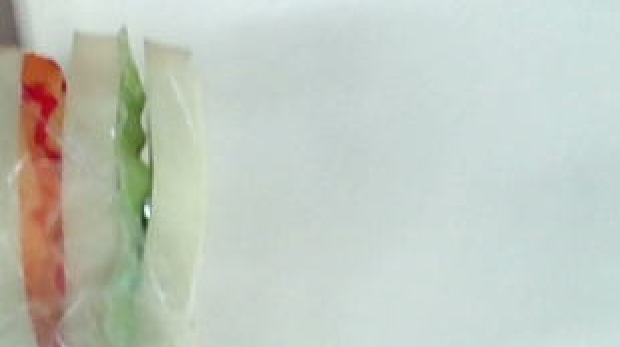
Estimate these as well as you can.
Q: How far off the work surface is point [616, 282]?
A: approx. 0.0 cm
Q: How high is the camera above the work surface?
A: approx. 27.4 cm
